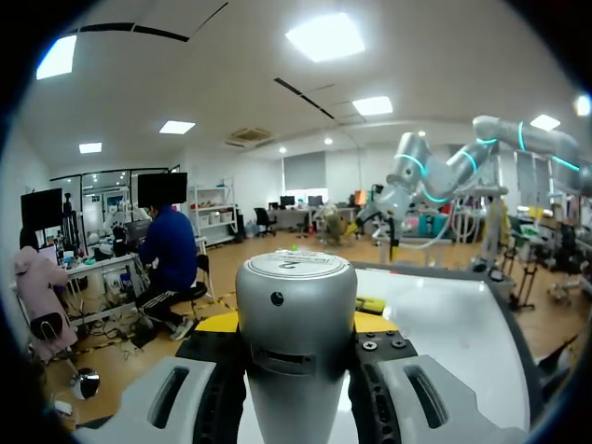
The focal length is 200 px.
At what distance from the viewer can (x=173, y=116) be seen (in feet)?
8.238

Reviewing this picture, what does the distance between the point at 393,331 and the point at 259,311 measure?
0.197ft

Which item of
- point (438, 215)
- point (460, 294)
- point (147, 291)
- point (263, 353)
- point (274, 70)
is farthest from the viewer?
point (274, 70)

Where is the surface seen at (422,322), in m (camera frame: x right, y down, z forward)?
(0.321, 0.252, 0.377)

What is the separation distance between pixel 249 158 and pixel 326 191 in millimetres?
2455

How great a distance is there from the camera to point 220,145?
4.601 meters

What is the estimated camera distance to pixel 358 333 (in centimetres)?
7.4

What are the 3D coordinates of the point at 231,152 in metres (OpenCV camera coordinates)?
(-1.789, -1.940, 5.063)

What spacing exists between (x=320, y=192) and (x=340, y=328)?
5565 millimetres

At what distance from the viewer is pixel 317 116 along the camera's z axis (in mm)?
3354

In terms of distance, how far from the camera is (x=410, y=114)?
111.82 inches

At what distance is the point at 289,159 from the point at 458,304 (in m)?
5.932

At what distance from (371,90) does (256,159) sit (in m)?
4.085

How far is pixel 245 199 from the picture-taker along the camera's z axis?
18.001ft

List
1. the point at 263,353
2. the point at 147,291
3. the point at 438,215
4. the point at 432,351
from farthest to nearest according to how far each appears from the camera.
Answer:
1. the point at 438,215
2. the point at 147,291
3. the point at 432,351
4. the point at 263,353

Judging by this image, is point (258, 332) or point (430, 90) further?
point (430, 90)

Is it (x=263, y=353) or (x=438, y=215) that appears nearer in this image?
(x=263, y=353)

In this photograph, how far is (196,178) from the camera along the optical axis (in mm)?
4422

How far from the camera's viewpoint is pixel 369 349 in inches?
2.40

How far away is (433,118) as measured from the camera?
276.8 cm

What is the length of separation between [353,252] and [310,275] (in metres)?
3.810

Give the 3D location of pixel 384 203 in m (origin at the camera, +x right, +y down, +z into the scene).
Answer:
(0.229, -0.049, 0.476)

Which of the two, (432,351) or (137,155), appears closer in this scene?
(432,351)
